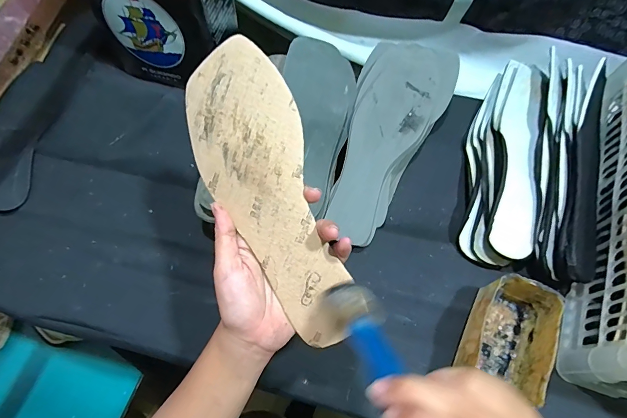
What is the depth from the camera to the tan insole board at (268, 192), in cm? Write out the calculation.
Opposite edges: (219, 44), (315, 347)
Real size parallel to the image plane ~ 24.2 cm
Size in the image = sqrt((315 - 219)**2 + (347 - 44)**2) = 318 px
Focal length ~ 360 px
Depth = focal length * real size / size in the image = 360 * 24.2 / 318 = 27.4 cm
